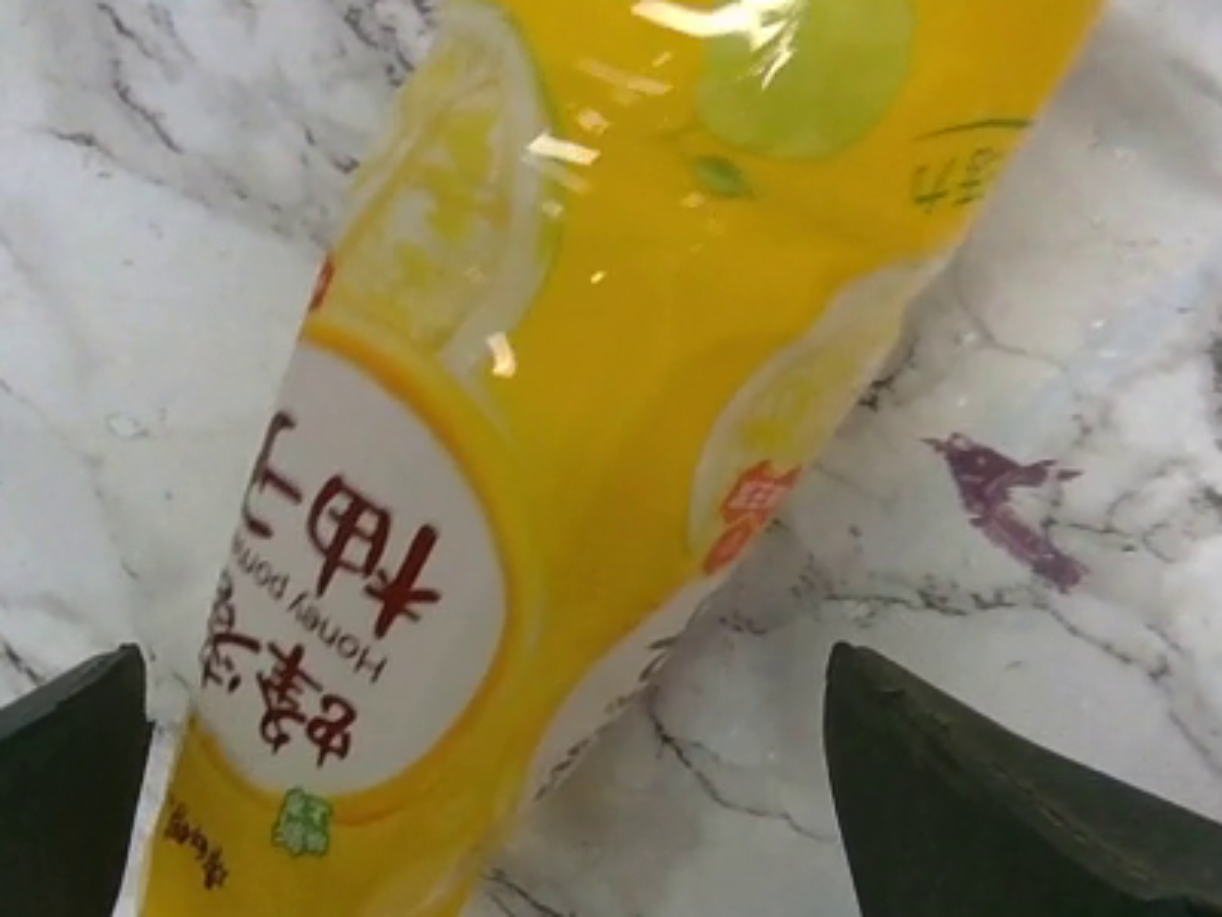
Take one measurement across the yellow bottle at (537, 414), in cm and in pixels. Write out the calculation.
Physical size ≈ 5.3 cm
Edge pixels: (320, 276), (742, 545)
Size in the image = √((742 − 320)² + (545 − 276)²) = 500 px
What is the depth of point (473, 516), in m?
0.120
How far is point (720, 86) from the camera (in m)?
0.106
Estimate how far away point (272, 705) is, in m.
0.134
